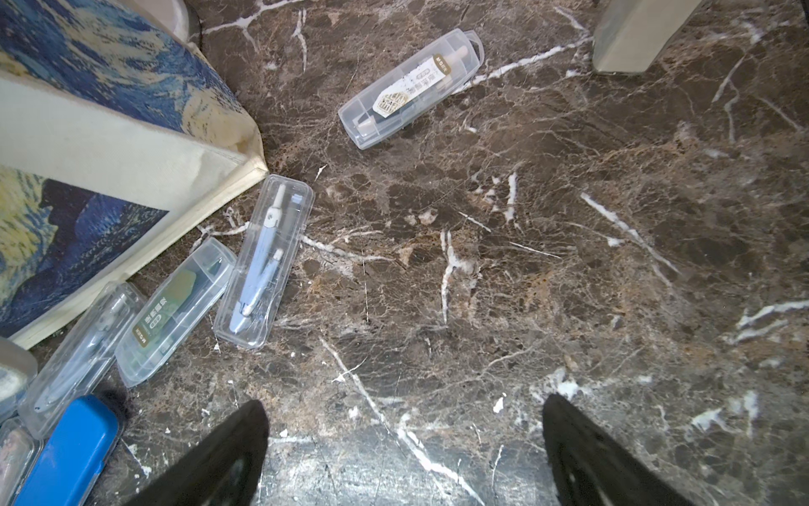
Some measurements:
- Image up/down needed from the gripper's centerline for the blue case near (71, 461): Down
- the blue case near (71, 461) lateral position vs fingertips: Left 0.282 meters
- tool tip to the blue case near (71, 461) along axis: 0.075 meters
